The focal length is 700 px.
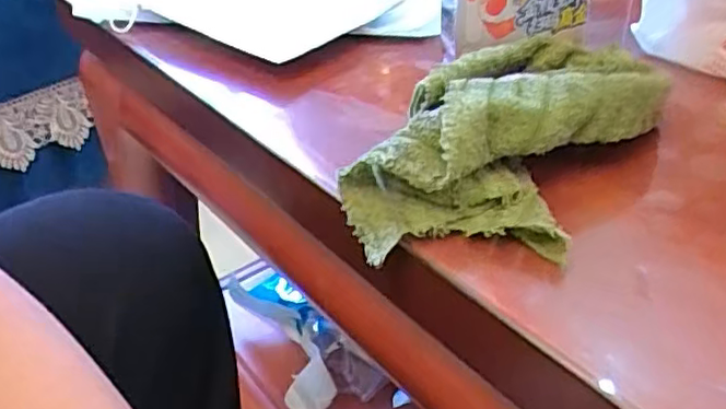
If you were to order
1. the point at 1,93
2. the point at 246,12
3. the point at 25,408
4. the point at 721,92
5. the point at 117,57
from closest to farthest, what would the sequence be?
the point at 25,408 → the point at 721,92 → the point at 117,57 → the point at 246,12 → the point at 1,93

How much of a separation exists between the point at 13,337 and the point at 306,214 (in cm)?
12.7

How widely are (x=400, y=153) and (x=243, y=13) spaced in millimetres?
357

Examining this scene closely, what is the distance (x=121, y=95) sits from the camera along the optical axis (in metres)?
0.522

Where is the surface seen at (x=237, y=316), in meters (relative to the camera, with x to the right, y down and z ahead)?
(-0.126, 0.113, 0.709)

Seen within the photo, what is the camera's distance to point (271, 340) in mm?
719

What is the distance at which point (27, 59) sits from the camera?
36.27 inches

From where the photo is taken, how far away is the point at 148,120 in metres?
0.503

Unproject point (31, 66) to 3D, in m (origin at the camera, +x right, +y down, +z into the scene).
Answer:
(-0.439, -0.183, 0.928)

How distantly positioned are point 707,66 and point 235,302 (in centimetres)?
49.2

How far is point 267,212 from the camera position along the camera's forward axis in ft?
1.186

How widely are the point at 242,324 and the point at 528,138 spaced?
511 millimetres

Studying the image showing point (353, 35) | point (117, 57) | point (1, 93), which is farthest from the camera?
point (1, 93)

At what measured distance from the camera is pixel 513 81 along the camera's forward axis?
0.887ft

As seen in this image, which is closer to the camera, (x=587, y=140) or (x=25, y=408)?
(x=25, y=408)

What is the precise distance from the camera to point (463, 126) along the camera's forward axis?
0.252 meters

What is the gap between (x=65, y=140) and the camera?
99.2cm

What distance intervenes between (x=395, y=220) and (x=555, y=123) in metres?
0.070

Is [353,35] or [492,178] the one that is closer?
[492,178]

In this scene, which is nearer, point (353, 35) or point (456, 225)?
point (456, 225)

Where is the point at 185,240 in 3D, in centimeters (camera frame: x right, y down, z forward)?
(-9.0, 1.8, 35.7)

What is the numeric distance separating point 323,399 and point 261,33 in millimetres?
312

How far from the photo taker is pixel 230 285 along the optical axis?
69.4cm
